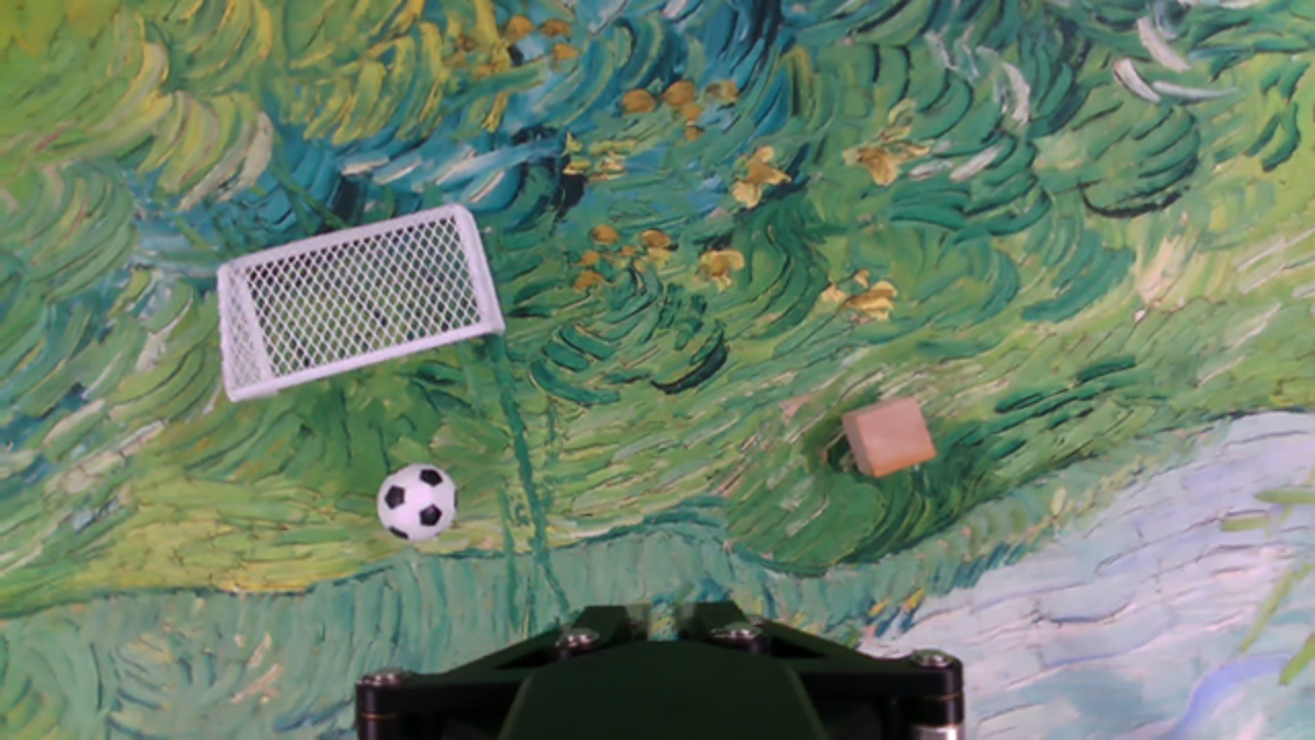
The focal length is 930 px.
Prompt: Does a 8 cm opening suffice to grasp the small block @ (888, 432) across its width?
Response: yes

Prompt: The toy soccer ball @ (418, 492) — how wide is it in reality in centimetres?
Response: 3.4 cm

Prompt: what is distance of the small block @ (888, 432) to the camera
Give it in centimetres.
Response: 43.6 cm

